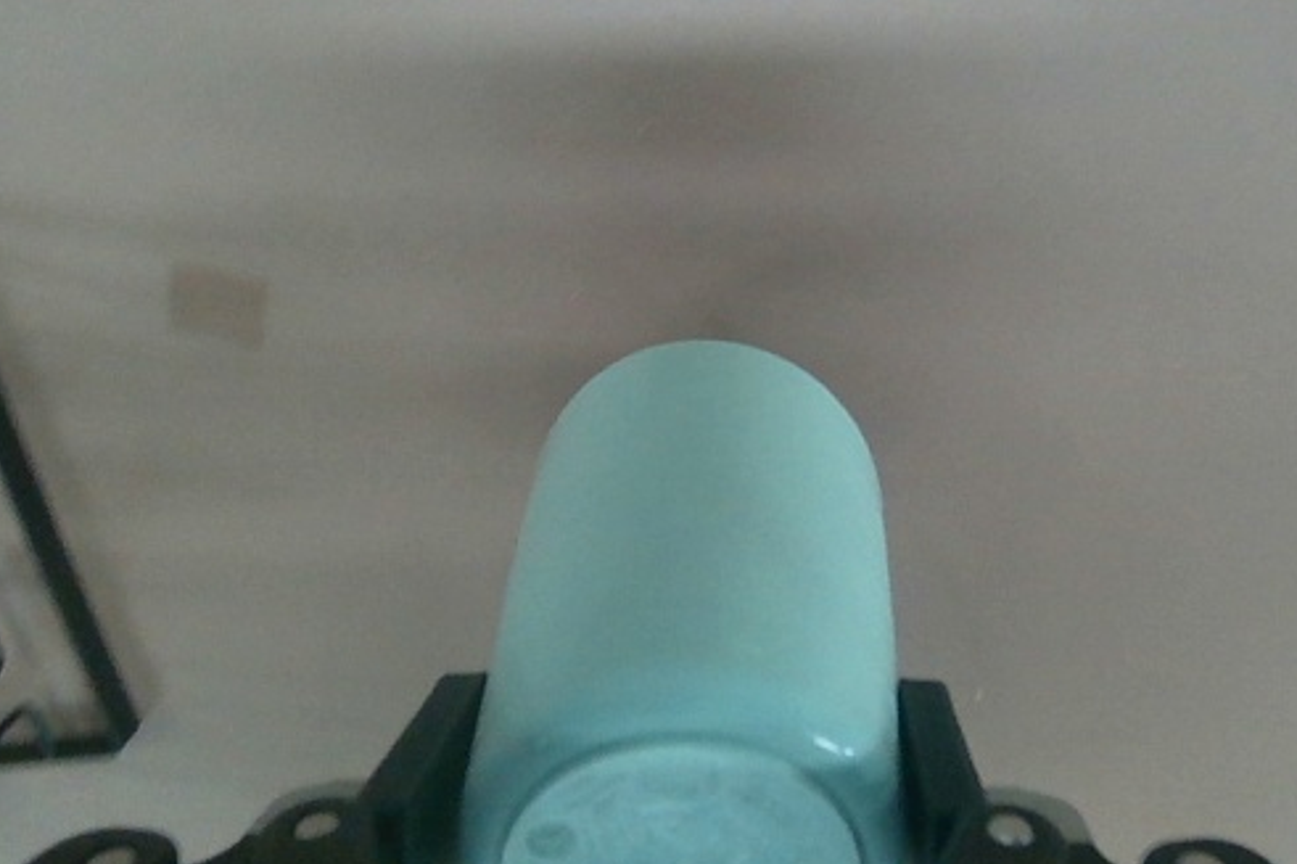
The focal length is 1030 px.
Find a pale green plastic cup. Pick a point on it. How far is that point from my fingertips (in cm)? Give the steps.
Where the fingertips would meet: at (700, 727), depth ≈ 16.4 cm
Pale green plastic cup: at (682, 812), depth ≈ 12.6 cm
Forward = object depth − fingertip depth = 12.6 − 16.4 = -3.8 cm
Right of the fingertips ≈ 0.0 cm
Down from the fingertips ≈ -0.3 cm
Total distance = √(forward² + right² + down²) = √((-3.8)² + 0.0² + (-0.3)²) = 3.8 cm
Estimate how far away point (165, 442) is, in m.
0.340
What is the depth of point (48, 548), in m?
0.353
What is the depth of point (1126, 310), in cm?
33.4
